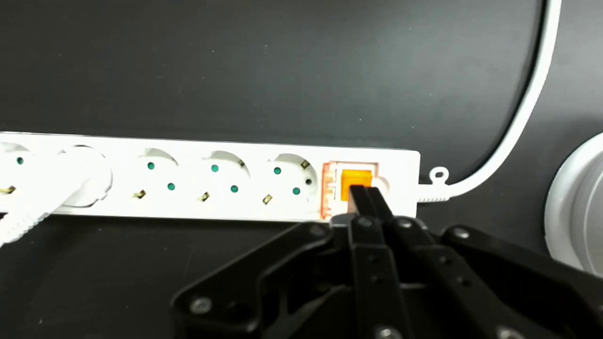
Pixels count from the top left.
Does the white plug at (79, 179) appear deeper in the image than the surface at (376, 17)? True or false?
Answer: false
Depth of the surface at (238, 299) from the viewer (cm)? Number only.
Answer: 8.8
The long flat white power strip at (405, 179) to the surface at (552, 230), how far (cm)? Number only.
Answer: 13.5
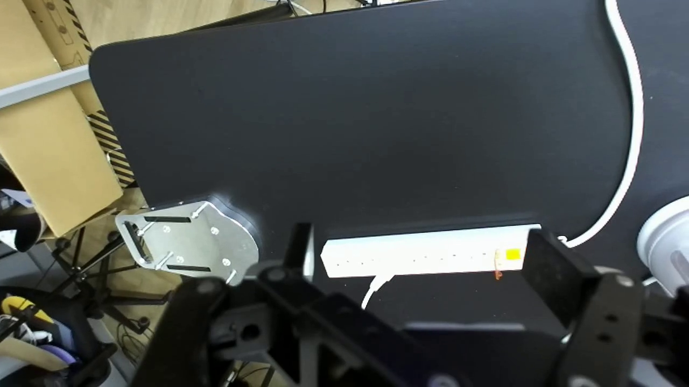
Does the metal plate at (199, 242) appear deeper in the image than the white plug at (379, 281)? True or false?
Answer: true
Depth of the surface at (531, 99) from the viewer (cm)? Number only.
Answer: 46.8
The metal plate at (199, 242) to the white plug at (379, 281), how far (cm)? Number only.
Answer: 33.9
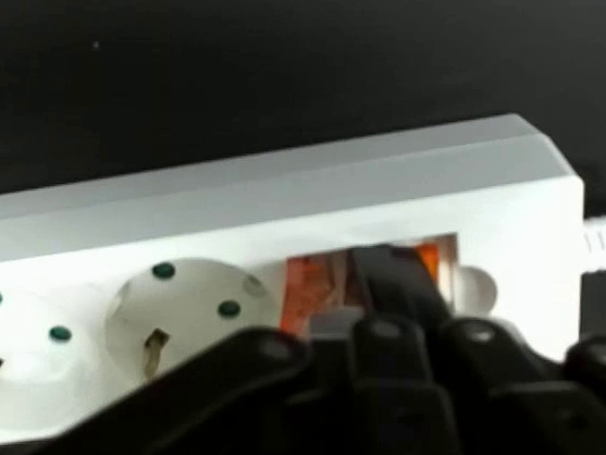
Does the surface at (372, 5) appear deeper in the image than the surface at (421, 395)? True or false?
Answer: true
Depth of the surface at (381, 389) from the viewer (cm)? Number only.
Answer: 10.6
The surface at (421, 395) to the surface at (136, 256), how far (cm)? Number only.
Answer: 8.5
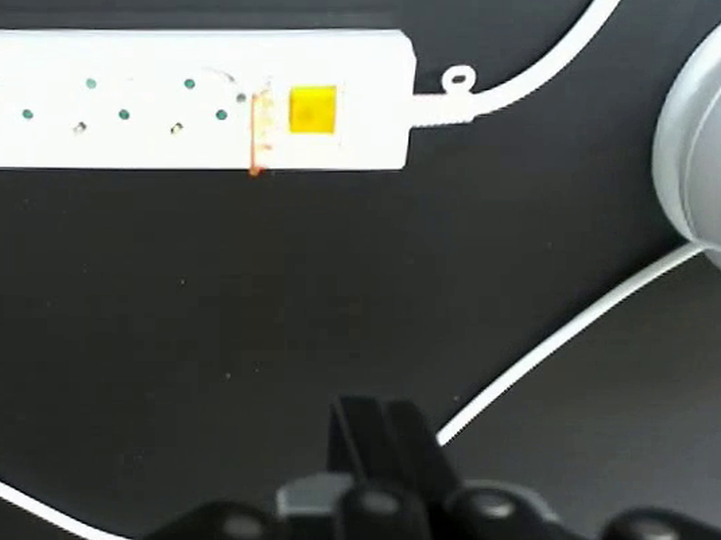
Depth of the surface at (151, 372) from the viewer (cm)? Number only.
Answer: 50.9
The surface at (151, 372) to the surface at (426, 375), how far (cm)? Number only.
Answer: 14.4
